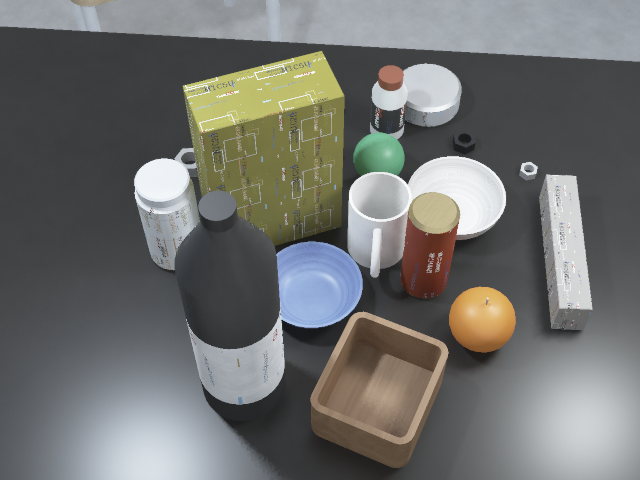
Give the depth of the point at (560, 82) relative to the camera. I need it in cm. A rough figure will do. Leave out the unit.

126

Give the depth of the can at pixel (431, 95) relative to the camera. I need it in cm. A rough figure will do. Leave out the unit.

120

Give the depth of the bottle at pixel (233, 310) relative to the camera. I need it in cm. A rough figure will do. Leave out the unit.

80

Give the depth of the mug at pixel (377, 233) relative to the camera. I need it in cm. A rough figure will do. Leave out the unit.

102

Give the depth of the point at (125, 319) relative to the camera. I need it in cm. A rough figure will do. Leave out the unit.

105

Give the depth of the point at (465, 202) relative to the camera. I need it in cm. A rough figure will do. Leave out the unit.

114

Give me the depth of the point at (170, 250). I need it in cm. A rough figure will do. Leave out the unit.

105

